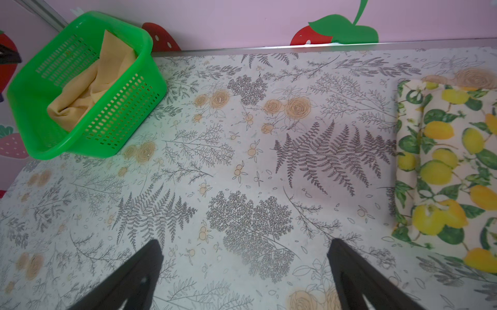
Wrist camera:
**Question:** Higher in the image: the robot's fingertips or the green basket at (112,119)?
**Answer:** The green basket at (112,119) is higher in the image.

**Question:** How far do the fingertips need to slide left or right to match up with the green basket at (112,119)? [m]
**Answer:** 0.238 m to the left, roughly.

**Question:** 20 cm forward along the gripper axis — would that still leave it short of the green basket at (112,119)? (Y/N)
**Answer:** Y

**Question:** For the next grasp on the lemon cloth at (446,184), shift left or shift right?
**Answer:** Right, that's it.

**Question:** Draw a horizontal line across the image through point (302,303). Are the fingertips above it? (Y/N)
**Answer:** Y.

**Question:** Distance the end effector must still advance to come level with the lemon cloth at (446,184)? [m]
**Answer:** The lemon cloth at (446,184) is 0.073 m ahead.

